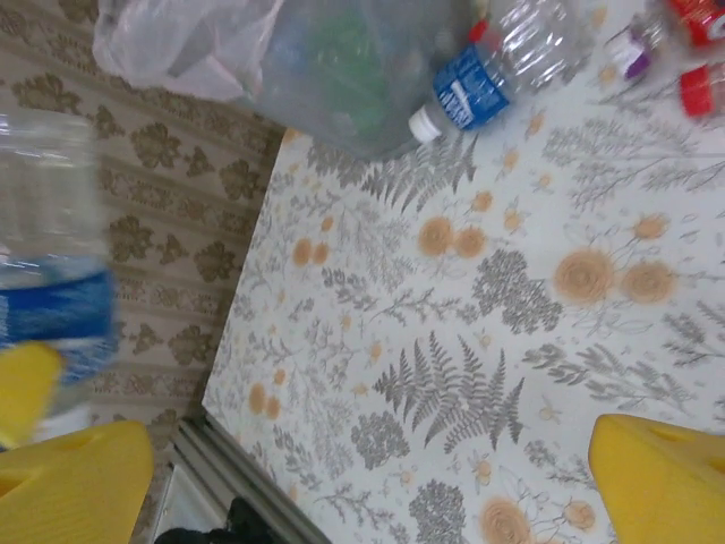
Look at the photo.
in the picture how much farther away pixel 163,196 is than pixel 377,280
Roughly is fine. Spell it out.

seven inches

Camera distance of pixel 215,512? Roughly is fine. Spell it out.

twenty-three inches

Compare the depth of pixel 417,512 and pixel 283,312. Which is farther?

pixel 283,312

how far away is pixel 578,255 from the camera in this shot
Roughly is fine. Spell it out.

thirteen inches

